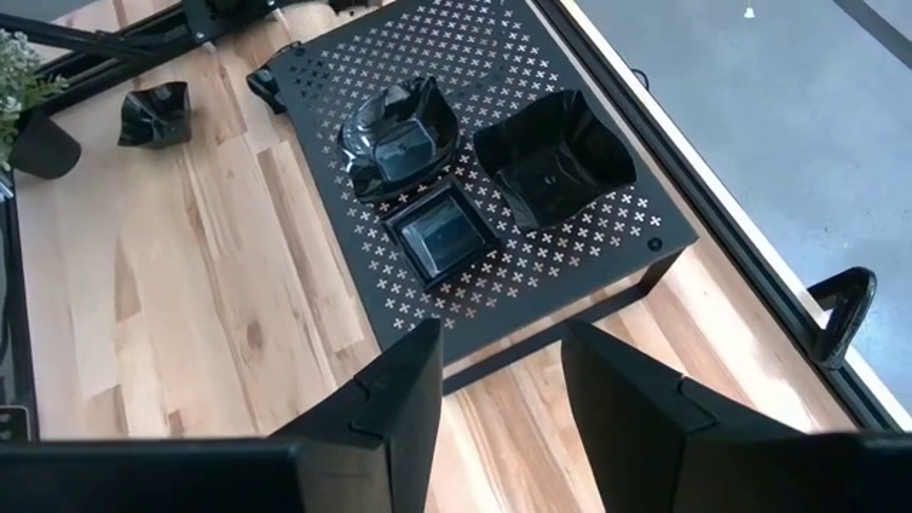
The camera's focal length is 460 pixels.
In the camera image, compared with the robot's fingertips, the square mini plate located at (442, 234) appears higher.
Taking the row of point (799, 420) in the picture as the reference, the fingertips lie above it.
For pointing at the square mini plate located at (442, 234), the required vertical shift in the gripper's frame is down.
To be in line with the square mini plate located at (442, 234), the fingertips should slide 2.7 centimetres left.
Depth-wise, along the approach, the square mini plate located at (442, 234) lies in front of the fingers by 21.7 centimetres.
